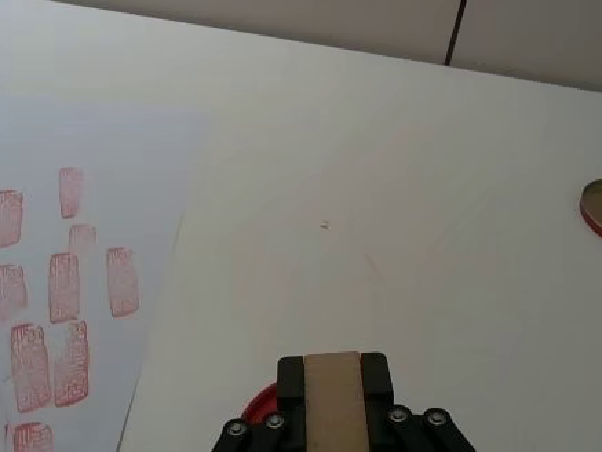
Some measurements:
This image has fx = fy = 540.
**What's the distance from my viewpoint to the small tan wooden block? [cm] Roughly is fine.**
Looks like 15 centimeters.

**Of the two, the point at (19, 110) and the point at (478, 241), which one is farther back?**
The point at (19, 110) sits farther back.

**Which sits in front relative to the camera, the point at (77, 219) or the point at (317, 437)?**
The nearer one is the point at (317, 437).

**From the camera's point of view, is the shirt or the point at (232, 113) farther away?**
This photo doesn't show any shirt.

